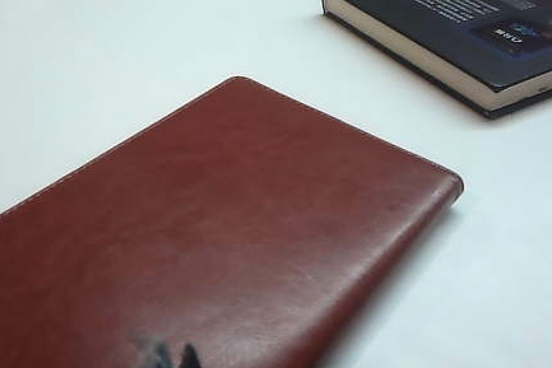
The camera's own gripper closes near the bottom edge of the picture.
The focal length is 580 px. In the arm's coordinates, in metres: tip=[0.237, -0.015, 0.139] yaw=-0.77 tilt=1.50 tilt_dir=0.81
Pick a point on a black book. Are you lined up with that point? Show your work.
Black book: at (499, 27)
Spot straight below the gripper: below the picture
Offset right in the picture ≈ 0.194 m
Offset up in the picture ≈ 0.329 m
Picture right, in the arm's axes = (cos(yaw), sin(yaw)) = (cos(-0.77), sin(-0.77)) = (0.718, -0.696)
Picture up, in the arm's axes = (-sin(yaw), cos(yaw)) = (0.696, 0.718)
Move = offset right × picture right + offset up × picture up = 0.194 × (0.718, -0.696) + 0.329 × (0.696, 0.718) = (0.368, 0.101) m
Target = tip + move = (0.237, -0.015) + (0.368, 0.101) = (0.605, 0.086) m
Length of the move = √(0.368² + 0.101²) = 0.382 m
Lined up (within 0.02 m)? 0.382 ≥ 0.02, so no
